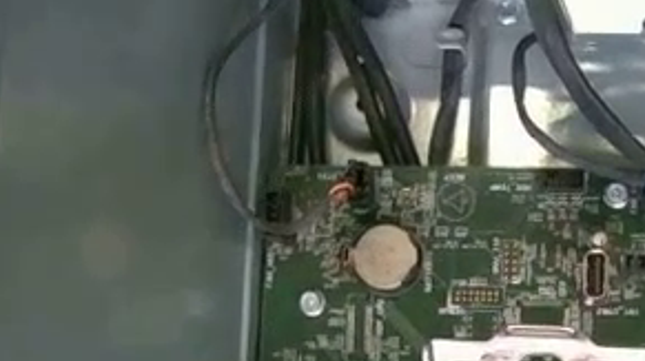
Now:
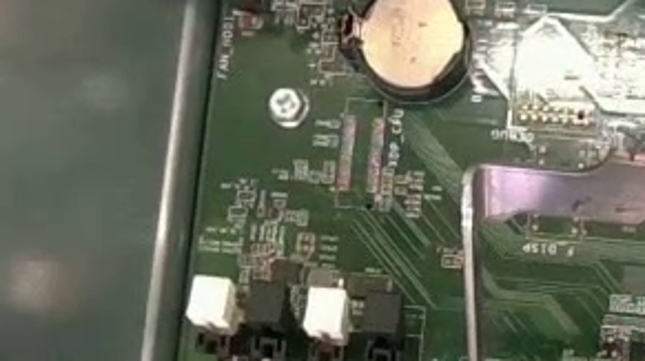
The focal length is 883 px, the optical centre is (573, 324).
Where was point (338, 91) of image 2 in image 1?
[342, 291]
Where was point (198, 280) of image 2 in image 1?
out of view
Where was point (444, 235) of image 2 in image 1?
out of view
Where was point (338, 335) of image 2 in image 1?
out of view
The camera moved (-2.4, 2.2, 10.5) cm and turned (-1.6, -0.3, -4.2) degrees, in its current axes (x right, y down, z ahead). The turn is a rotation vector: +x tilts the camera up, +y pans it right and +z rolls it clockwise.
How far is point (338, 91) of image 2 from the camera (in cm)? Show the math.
Same point in image 1: (342, 291)
Lens distortion: small
Corrected for the turn = (342, 291) rotated by (1.6, 0.3, 4.2) degrees = (350, 250)
Parallax in y = 250 - 91 = 159 px
Pixels from centre = 250 - 324 = -74 px
Depth = (focal length * move down - pixels from centre * move ahead) / parallax = (883 * 2.2 - (-74) * 10.5) / 159 = (1942.6 - (-777)) / 159 = 2719.6 / 159 = 17.1 cm
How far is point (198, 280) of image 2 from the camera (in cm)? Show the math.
Same point in image 1: out of view, so can't triangulate
Estimated depth ~ 15.1 cm
